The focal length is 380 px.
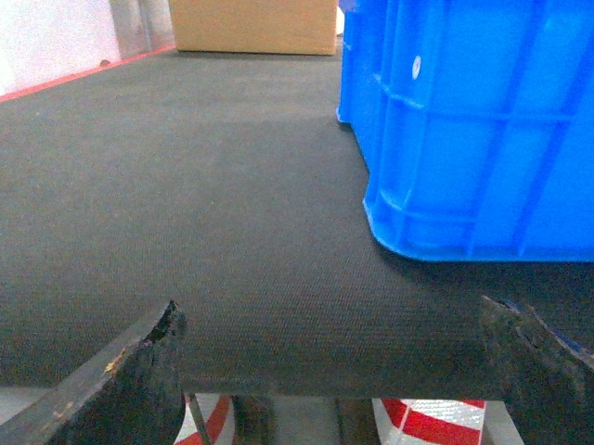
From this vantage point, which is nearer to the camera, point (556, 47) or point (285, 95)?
point (556, 47)

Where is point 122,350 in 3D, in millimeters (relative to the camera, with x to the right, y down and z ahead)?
(-37, 24, 76)

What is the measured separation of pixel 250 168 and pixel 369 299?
19.4 centimetres

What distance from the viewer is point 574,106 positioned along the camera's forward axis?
17.1 centimetres

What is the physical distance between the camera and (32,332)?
0.658ft

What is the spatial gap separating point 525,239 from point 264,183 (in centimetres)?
20.0

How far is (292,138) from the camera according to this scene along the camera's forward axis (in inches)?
16.77

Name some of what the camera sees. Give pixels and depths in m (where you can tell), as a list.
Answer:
- long dark belt-like bench (213,213): 0.277 m
- cardboard carton (255,26)

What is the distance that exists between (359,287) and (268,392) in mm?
75

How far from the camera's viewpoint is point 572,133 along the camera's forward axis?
0.178 meters

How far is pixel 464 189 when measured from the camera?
20.0 centimetres

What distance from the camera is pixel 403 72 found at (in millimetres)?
188

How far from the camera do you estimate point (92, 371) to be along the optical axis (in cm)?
7.1

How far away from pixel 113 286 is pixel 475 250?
0.212 metres

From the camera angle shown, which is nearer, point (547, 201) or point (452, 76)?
point (452, 76)

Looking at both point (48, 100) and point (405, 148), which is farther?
point (48, 100)

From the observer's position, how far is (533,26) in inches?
6.15

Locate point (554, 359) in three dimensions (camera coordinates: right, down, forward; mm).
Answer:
(51, 26, 77)
